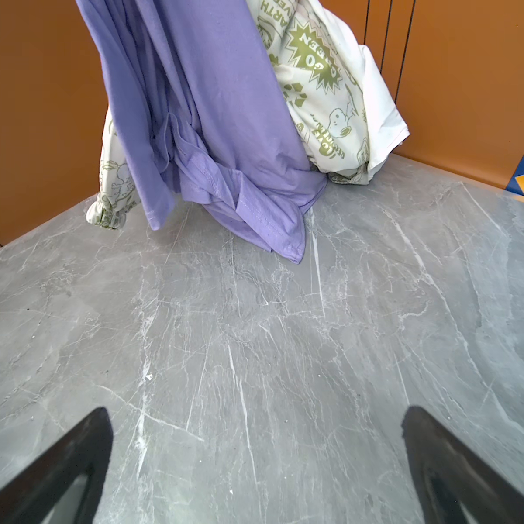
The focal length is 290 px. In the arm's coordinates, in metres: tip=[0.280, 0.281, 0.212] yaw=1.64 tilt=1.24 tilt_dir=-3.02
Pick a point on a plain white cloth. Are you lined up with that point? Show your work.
Plain white cloth: pixel (383, 103)
Going straight down, the gripper lands at: (288, 504)
Gap right in the image ≈ 0.155 m
Gap up in the image ≈ 0.351 m
Image right, in the arm's axes = (cos(yaw), sin(yaw)) = (cos(1.64), sin(1.64)) = (-0.069, 0.998)
Image up, in the arm's axes = (-sin(yaw), cos(yaw)) = (-0.998, -0.069)
Move = gap right · image right + gap up · image up = 0.155 · (-0.069, 0.998) + 0.351 · (-0.998, -0.069) = (-0.361, 0.130) m
New position = tip + move = (0.280, 0.281) + (-0.361, 0.130) = (-0.081, 0.411) m
Distance to move = √((-0.361)² + 0.130²) = 0.384 m
Lined up (within 0.02 m)? 0.384 ≥ 0.02, so no
